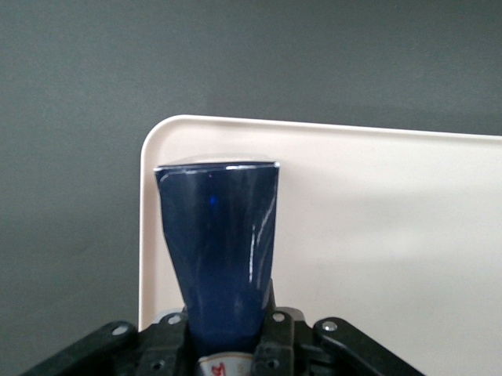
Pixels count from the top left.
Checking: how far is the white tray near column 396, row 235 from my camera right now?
about 25.4 cm
